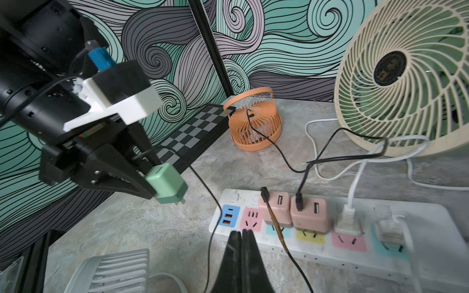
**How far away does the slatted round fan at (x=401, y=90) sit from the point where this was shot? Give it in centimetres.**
About 22 centimetres from the camera.

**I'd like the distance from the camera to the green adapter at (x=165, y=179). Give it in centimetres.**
About 20 centimetres.

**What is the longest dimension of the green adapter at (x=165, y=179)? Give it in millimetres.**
Maybe 52 millimetres.

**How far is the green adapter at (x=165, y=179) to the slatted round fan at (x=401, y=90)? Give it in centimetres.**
Best guess: 33 centimetres.

